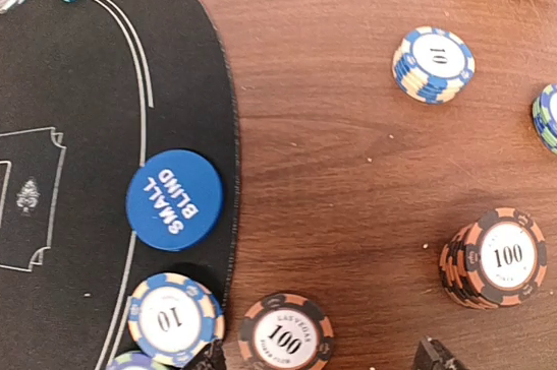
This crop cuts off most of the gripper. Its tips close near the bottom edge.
Is the blue disc at (174, 196) on the gripper's right or left side? -> Left
How far must I push the gripper forward so the fingertips line up with the blue disc at (174, 196), in millimeters? No need to be exact. Don't use digits. -> Seventy millimetres
In the wrist image, what vertical offset does the blue disc at (174, 196) have from the end effector's pointing axis, in millimeters? No need to be exact. Don't use digits. -> Eighteen millimetres up
